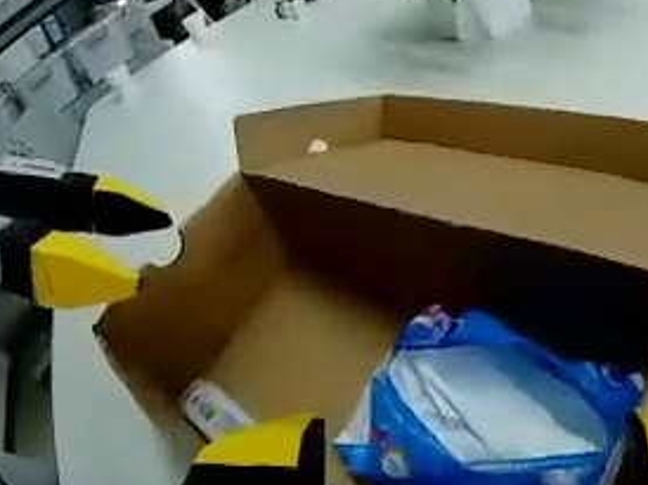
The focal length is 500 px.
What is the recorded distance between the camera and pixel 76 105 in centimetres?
206.8

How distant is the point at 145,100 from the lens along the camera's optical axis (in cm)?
112.2

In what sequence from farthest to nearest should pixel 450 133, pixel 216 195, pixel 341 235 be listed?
pixel 450 133, pixel 216 195, pixel 341 235

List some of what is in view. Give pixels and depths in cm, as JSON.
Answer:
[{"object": "shoe box", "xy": [495, 176], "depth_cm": 29.0}, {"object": "soft pack", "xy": [483, 436], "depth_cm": 17.2}]

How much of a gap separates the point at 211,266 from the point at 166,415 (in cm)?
11.3

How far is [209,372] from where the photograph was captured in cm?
35.0

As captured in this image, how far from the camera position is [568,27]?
495mm

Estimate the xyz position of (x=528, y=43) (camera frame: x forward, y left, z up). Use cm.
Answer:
(50.4, -22.6, 23.0)

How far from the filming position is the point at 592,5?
517 millimetres

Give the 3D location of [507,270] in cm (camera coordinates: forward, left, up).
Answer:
(20.9, -8.0, -1.3)

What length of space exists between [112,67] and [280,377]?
7.242 ft

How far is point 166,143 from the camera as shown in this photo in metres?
0.783

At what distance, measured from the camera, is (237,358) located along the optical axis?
347 mm

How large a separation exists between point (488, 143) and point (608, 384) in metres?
0.234

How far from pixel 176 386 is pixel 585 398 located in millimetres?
273

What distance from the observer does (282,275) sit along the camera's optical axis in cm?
38.4

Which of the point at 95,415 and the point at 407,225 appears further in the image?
the point at 95,415

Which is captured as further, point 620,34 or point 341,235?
point 620,34
